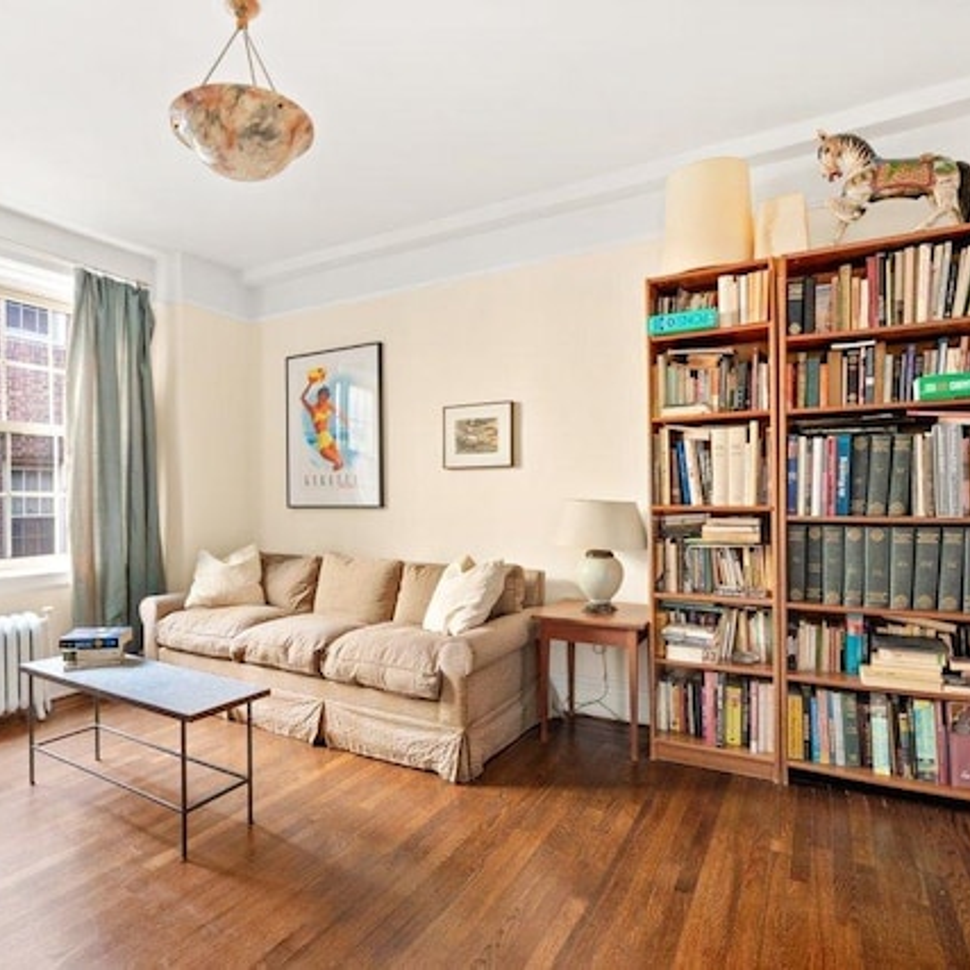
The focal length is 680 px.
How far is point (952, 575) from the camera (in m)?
2.45
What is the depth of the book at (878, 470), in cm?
257.2
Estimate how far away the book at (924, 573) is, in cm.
249.0
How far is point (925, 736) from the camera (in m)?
2.52
